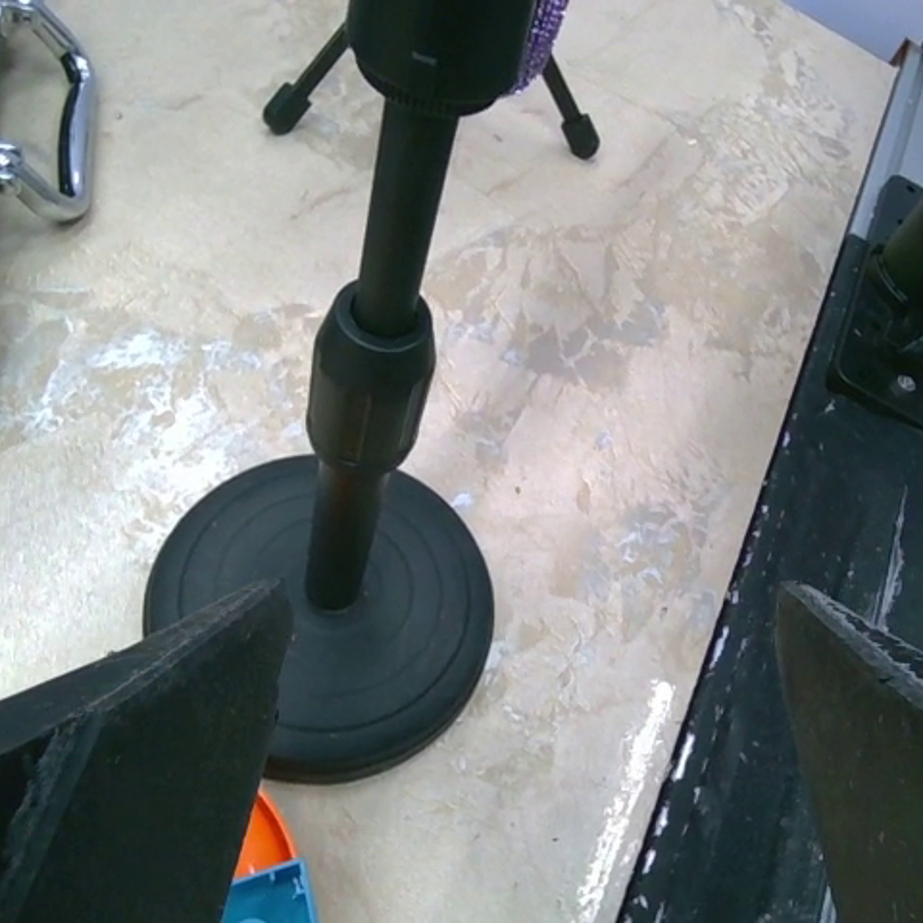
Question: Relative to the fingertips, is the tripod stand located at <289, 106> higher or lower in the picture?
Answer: higher

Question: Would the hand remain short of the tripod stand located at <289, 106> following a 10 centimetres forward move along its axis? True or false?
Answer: true

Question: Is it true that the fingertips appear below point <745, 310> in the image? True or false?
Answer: true

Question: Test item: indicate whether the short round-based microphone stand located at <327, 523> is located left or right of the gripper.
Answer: left

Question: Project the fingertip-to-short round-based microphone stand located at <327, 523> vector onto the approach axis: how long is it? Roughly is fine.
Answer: approx. 5 centimetres

